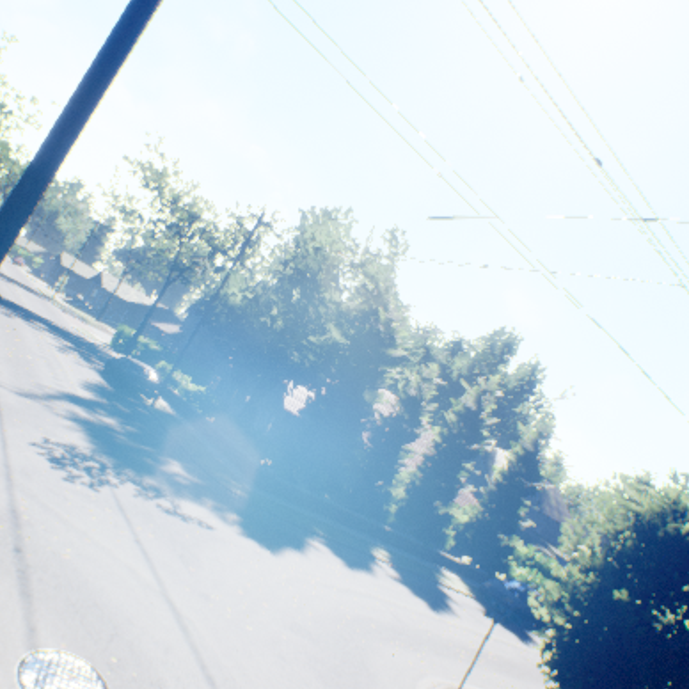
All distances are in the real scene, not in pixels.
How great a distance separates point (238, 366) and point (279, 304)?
14.8 ft

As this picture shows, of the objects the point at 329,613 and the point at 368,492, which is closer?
the point at 329,613

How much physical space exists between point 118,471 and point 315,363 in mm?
17237

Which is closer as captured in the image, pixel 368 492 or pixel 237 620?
pixel 237 620

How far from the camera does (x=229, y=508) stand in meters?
18.3

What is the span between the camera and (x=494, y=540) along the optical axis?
36283 millimetres

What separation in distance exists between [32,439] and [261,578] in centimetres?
679

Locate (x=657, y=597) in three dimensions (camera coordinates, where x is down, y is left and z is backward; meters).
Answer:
(4.40, -5.36, -10.26)

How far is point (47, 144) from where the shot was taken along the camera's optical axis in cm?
456

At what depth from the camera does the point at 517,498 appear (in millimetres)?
35645

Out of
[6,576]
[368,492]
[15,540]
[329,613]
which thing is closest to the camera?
[6,576]

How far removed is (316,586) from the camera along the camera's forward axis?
15.5 meters

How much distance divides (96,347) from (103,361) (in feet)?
21.5

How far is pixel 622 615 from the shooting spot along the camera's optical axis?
9.48m

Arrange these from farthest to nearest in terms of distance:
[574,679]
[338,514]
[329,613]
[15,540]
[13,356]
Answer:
[338,514] → [13,356] → [329,613] → [574,679] → [15,540]

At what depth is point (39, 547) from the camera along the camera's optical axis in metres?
8.90

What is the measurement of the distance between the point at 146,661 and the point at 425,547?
25.0 meters

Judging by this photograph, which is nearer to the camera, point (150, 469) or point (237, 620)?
point (237, 620)

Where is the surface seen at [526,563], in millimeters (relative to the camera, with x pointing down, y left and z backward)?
(19046, -15452, -50328)

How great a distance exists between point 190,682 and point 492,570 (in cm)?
3133

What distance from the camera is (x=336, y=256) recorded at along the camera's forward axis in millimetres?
31512

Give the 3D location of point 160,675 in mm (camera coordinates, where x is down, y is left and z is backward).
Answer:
(4568, 2553, -7517)

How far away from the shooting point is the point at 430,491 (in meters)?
32.1
